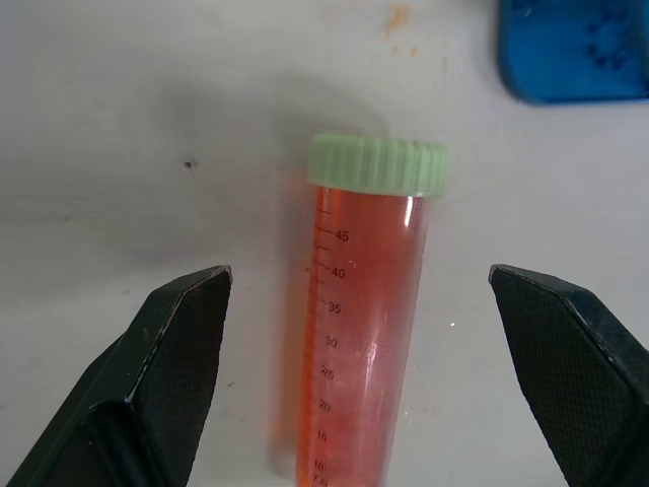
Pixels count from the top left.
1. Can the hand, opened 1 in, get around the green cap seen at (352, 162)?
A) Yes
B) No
A
